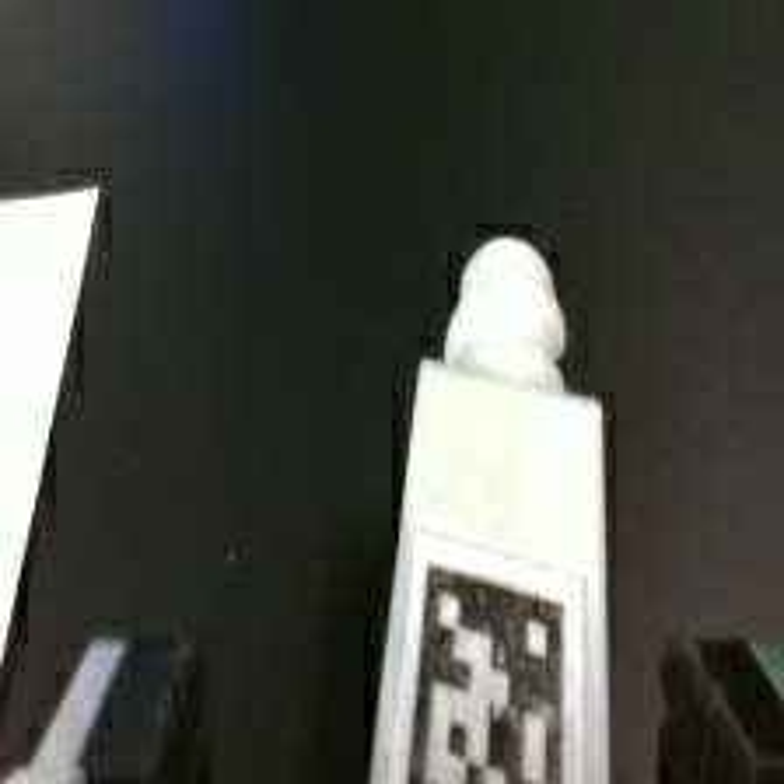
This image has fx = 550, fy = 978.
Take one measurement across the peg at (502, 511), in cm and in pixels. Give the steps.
Physical size ≈ 3.1 cm
Edge pixels: (404, 511), (603, 511)
Size in the image = 603 - 404 = 199 px
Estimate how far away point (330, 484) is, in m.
0.124
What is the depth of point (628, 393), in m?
0.132
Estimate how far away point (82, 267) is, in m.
0.150
